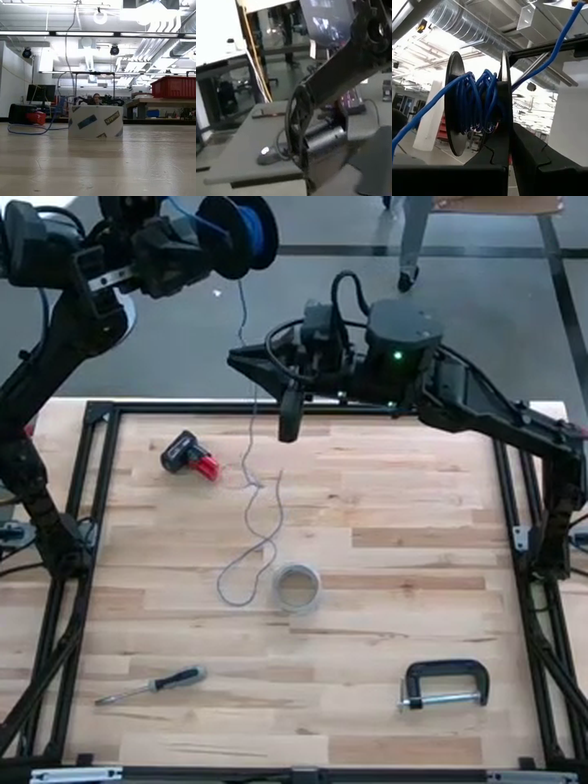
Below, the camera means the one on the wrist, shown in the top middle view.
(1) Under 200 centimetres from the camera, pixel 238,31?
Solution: No
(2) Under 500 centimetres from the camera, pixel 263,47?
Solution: Yes
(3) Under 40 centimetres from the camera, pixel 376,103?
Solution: No
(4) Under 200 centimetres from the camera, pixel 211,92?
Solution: No
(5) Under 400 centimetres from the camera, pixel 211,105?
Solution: Yes
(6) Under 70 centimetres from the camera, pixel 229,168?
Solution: No
